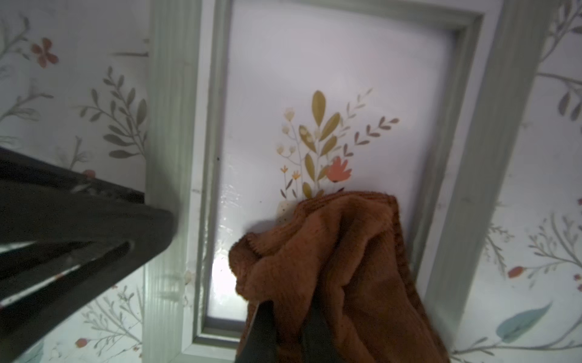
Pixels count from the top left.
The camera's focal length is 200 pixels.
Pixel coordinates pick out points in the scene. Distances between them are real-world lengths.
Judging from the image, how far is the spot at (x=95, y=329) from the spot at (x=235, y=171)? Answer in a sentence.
My estimate is 0.125 metres.

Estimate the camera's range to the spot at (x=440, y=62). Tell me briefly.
0.094 metres, roughly.

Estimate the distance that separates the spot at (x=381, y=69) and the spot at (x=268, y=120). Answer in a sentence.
That's roughly 0.058 metres.

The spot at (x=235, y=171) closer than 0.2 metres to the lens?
yes

